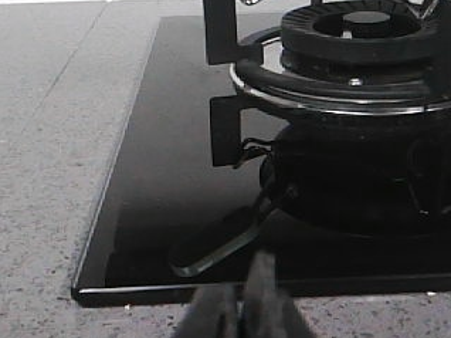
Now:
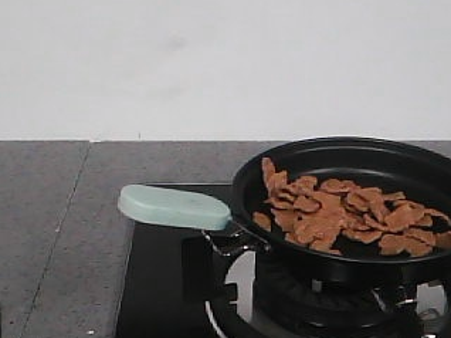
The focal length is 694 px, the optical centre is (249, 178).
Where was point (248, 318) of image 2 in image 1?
[276, 71]
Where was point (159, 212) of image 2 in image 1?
out of view
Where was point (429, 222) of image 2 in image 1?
out of view
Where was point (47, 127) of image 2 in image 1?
out of view
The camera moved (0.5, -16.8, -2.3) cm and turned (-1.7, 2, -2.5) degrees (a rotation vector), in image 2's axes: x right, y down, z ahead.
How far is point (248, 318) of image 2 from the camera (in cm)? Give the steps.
In image 1: (276, 71)
Lens distortion: small
Corrected for the turn = (276, 71) rotated by (1.7, -2, 2.5) degrees = (257, 51)
Parallax in y = 51 - 318 = -267 px
Pixels from centre = 51 - 178 = -127 px
Depth = (focal length × move down - pixels from centre × move ahead) / parallax = (694 × (-16.8) - (-127) × (-2.3)) / (-267) = (-11659.2 - 292.1) / (-267) = -11951.3 / (-267) = 44.8 cm
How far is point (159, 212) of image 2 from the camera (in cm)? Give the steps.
In image 1: out of view, so can't triangulate
Depth by eye ≈ 37.0 cm
